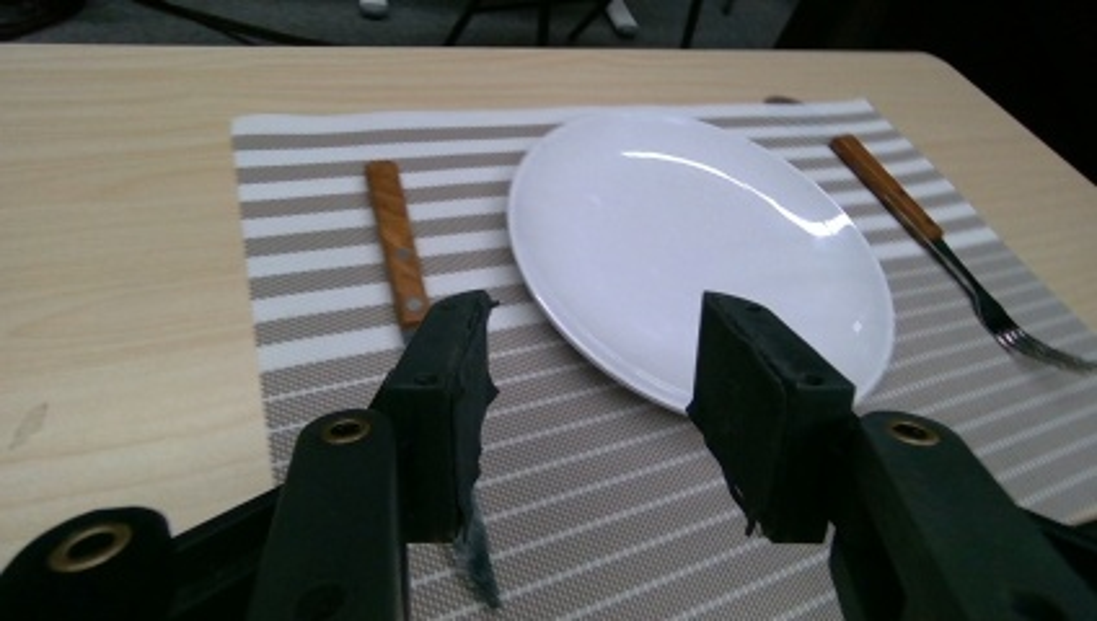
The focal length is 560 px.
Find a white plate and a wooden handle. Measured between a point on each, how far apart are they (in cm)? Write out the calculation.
White plate: at (661, 213), depth: about 30.6 cm
Wooden handle: at (865, 166), depth: about 37.5 cm
Gap across the image: about 15.8 cm
Depth gap = 37.5 - 30.6 = 6.9 cm
Straight-line distance = sqrt(gap across the image^2 + depth gap^2) = sqrt(15.8^2 + 6.9^2) = 17.2 cm
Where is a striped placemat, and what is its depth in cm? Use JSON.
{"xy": [614, 518], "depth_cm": 20.8}
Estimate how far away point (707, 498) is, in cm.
22.1
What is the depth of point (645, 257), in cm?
28.5
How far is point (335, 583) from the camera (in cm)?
4.9
